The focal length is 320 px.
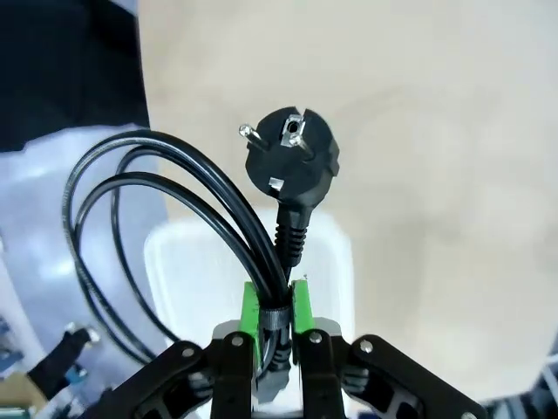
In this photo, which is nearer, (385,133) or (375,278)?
(385,133)

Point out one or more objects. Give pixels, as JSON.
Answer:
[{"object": "coiled cable", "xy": [175, 192]}]

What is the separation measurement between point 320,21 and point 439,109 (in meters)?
0.163

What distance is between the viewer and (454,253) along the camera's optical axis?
1.134 feet

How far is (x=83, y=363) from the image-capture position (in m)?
2.209

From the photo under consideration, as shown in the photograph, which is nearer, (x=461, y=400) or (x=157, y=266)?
(x=461, y=400)

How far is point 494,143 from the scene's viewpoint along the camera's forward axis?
297 millimetres

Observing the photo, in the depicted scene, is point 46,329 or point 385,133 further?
point 46,329

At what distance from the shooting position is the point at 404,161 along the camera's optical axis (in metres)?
0.329

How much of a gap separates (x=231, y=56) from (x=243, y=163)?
13.0 cm

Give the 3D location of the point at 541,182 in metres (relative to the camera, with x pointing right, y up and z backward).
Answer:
(0.325, 0.040, -0.292)

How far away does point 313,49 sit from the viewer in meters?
0.315

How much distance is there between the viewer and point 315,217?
0.372 m

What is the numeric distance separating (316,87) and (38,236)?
7.311 feet

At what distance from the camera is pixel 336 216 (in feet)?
1.204

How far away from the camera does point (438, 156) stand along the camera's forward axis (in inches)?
12.56

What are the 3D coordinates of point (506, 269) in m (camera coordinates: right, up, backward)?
(0.297, -0.072, -0.334)

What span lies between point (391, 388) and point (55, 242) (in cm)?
221.1
